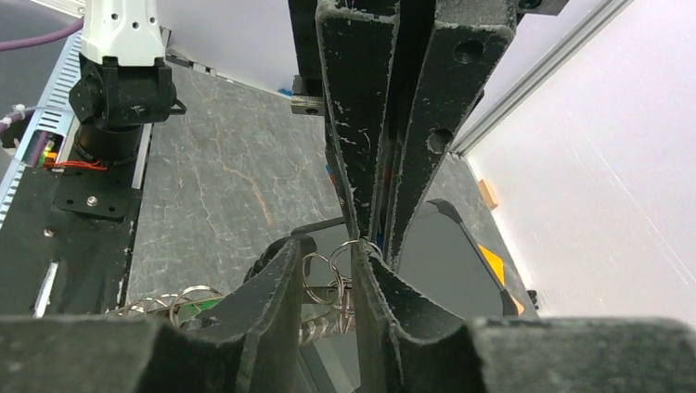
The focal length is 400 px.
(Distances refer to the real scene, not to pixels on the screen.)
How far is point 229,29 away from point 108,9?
38.1 centimetres

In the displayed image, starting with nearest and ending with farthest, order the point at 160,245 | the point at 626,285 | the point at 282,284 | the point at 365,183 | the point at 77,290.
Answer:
the point at 282,284, the point at 365,183, the point at 77,290, the point at 160,245, the point at 626,285

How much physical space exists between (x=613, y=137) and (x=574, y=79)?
15.8 centimetres

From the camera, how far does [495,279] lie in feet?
1.88

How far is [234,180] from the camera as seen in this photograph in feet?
1.85

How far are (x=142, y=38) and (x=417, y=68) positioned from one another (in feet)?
1.15

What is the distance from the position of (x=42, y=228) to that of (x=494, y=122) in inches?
35.71

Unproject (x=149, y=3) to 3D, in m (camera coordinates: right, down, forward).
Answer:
(-0.185, -0.181, 0.366)

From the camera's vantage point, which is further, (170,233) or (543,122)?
(543,122)

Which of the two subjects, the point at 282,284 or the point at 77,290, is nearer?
the point at 282,284

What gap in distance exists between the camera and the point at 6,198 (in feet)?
1.26

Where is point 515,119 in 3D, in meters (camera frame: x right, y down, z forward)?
(0.382, -0.177, 0.934)

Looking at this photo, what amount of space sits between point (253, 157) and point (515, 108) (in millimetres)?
638

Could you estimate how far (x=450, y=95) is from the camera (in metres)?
0.12

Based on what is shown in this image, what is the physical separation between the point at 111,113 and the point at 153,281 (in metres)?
0.18

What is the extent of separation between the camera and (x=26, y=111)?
0.45 m

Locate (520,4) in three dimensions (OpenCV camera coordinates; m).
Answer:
(0.049, -0.055, 0.117)

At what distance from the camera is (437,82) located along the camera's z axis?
116mm

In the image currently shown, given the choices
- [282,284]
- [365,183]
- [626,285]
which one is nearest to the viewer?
[282,284]

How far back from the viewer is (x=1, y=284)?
33.9cm

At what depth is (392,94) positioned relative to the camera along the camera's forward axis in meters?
0.13

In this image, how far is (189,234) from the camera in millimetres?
474
